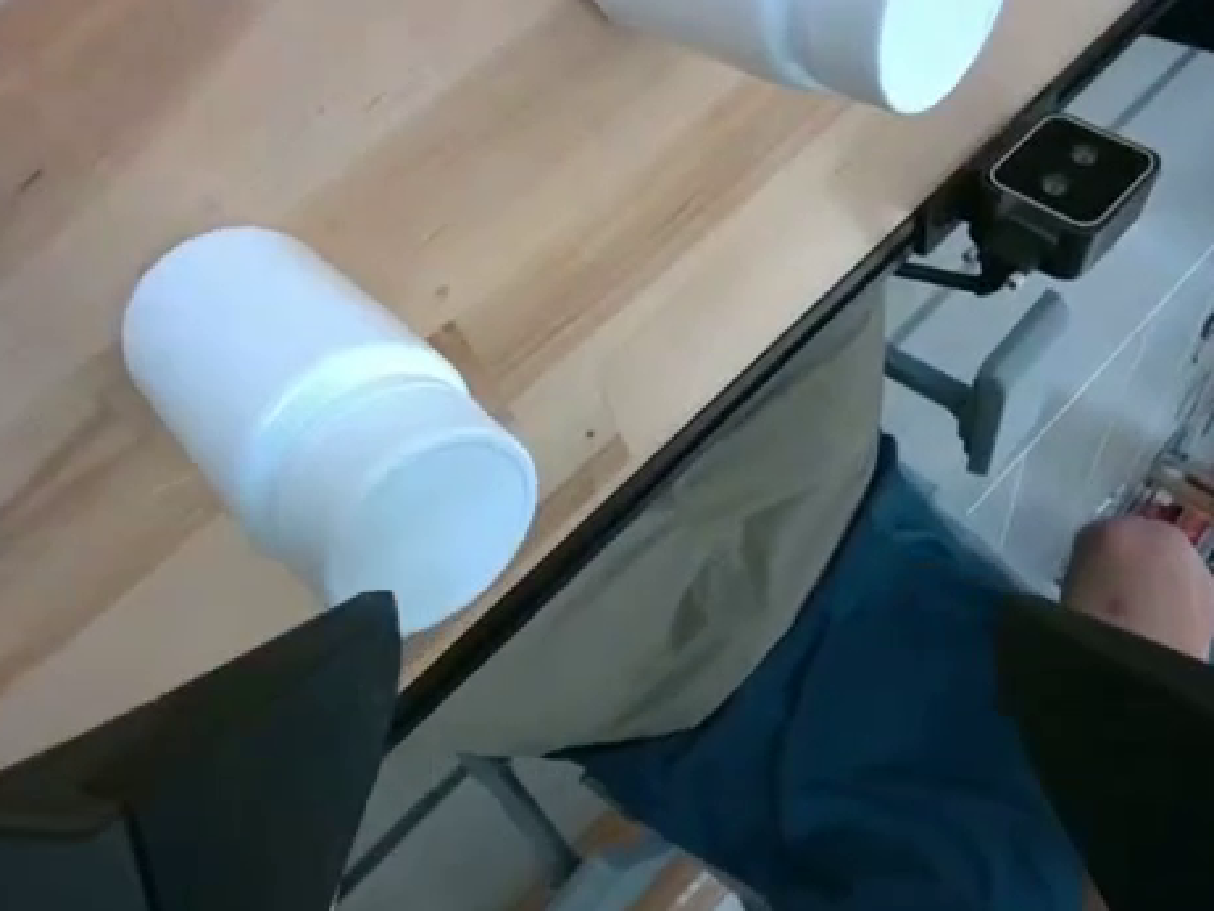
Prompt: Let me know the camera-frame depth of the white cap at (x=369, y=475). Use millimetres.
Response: About 114 millimetres

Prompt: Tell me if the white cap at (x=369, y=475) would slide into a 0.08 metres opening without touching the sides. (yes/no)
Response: Yes

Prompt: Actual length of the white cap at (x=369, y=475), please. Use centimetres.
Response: About 7.8 centimetres

